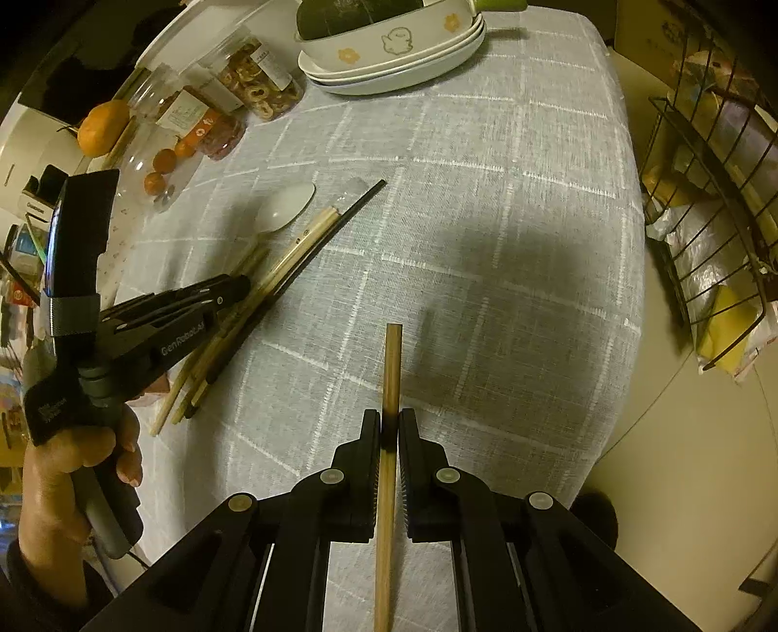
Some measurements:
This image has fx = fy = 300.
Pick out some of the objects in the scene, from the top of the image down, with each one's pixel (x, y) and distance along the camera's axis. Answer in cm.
1. orange fruit: [182, 150], 27.8 cm
2. orange fruit: [165, 162], 29.1 cm
3. white spoon: [283, 205], 20.4 cm

